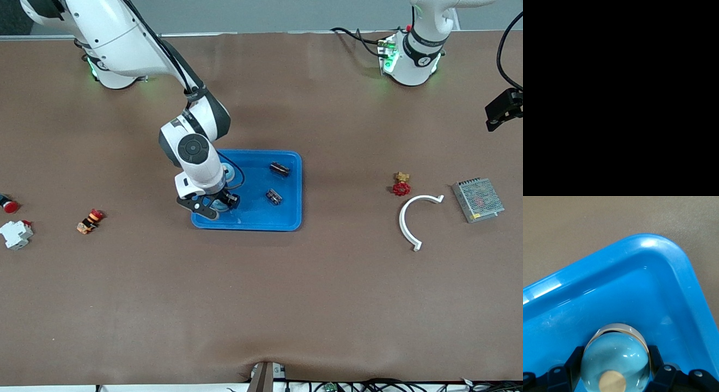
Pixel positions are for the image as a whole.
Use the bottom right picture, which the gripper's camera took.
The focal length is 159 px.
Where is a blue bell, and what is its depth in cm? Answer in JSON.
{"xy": [616, 361], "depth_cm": 11.4}
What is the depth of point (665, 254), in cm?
11.4
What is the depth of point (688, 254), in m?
0.144
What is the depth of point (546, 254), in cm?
15.0
